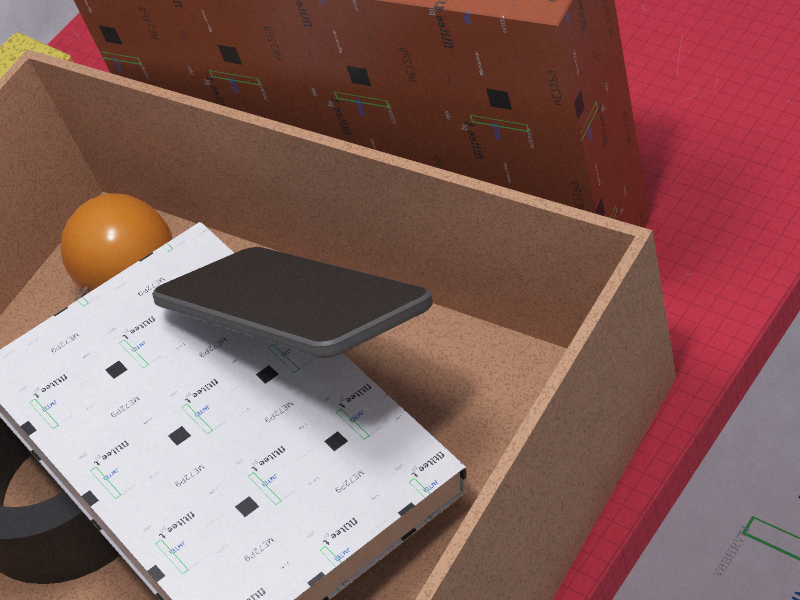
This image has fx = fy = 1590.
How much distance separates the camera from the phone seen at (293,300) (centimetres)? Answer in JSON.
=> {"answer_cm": 77.1}
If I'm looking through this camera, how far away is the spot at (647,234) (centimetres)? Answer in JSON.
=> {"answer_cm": 73.5}
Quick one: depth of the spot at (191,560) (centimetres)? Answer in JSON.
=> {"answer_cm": 74.5}
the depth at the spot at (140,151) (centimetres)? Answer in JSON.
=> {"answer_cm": 93.7}
